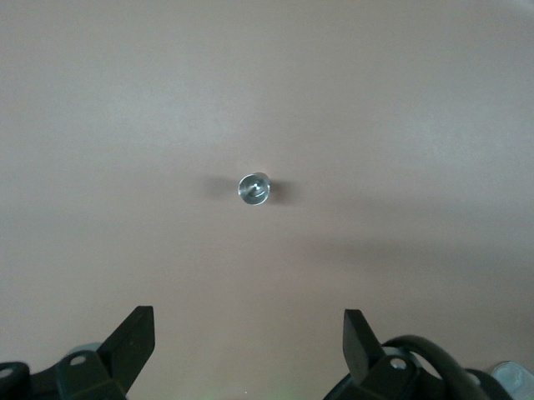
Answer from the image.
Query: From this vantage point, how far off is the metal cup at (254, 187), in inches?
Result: The camera is 20.1in from the metal cup at (254, 187).
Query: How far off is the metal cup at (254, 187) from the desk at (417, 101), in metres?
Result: They're about 0.344m apart.
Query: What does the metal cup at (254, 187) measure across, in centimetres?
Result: I'd estimate 5.1cm.
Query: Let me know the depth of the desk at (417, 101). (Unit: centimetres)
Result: Maybe 58.7cm.
